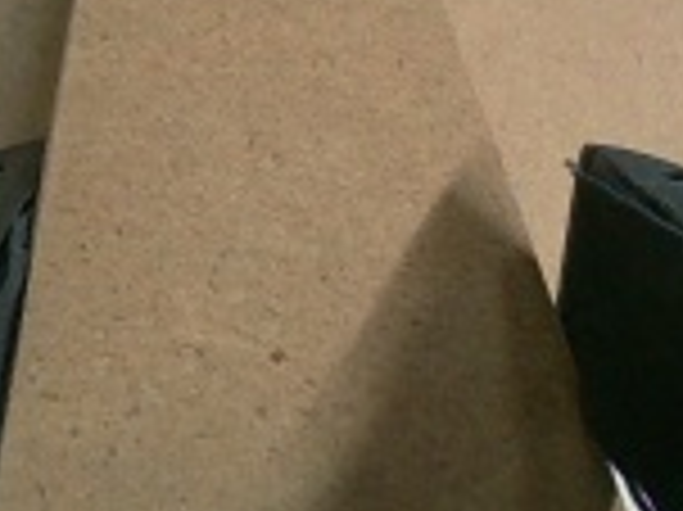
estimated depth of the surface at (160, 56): 0.094 metres
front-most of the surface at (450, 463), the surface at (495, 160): the surface at (450, 463)
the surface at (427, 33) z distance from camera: 0.116 metres
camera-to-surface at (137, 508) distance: 0.067 metres
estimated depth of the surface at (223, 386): 0.076 metres
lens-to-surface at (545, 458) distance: 0.085 metres
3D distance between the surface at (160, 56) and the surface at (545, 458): 0.051 metres
